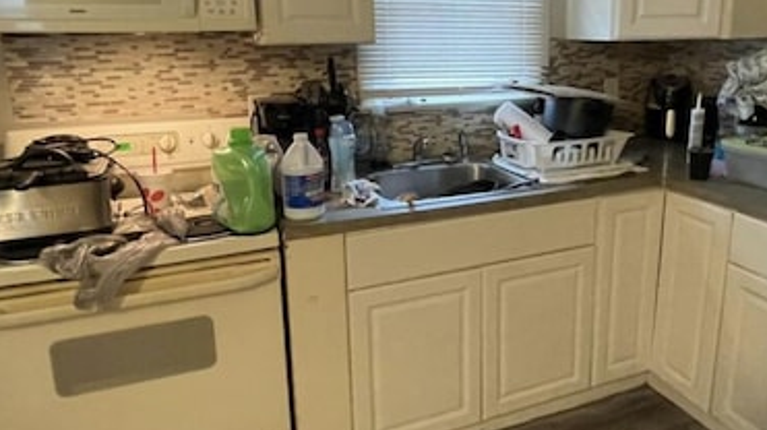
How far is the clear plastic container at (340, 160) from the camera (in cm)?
182.8
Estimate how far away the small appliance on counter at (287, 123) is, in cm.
179.4
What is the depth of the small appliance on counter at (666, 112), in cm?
248.0
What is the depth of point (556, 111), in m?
2.004
